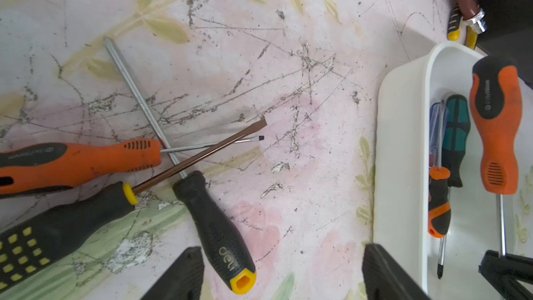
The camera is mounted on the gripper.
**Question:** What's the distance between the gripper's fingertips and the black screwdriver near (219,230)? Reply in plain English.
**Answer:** 84 mm in a straight line.

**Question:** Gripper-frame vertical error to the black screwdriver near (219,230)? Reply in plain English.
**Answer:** It's 48 mm down.

